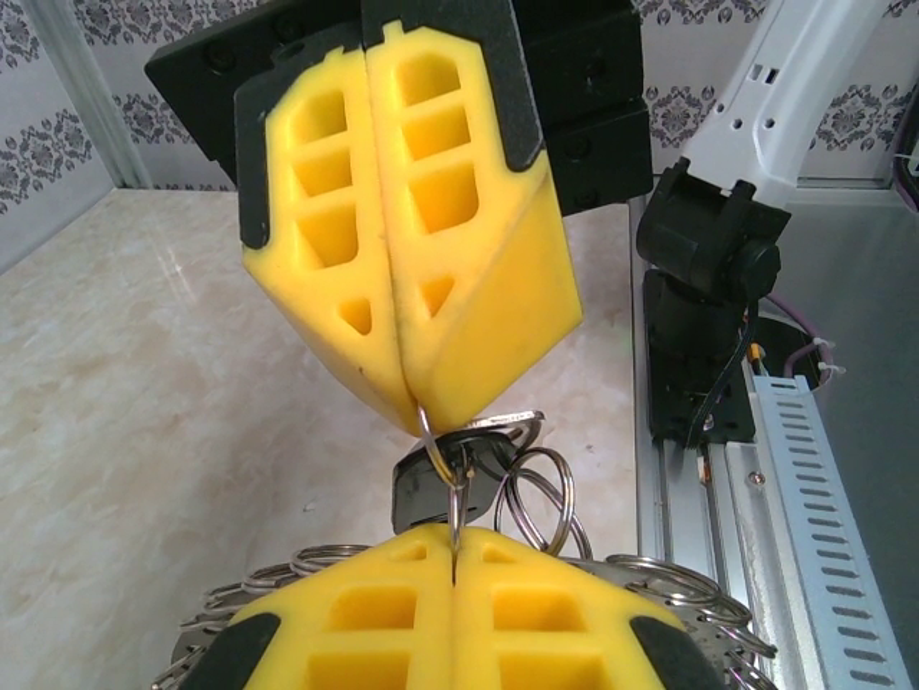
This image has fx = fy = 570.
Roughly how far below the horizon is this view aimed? 42°
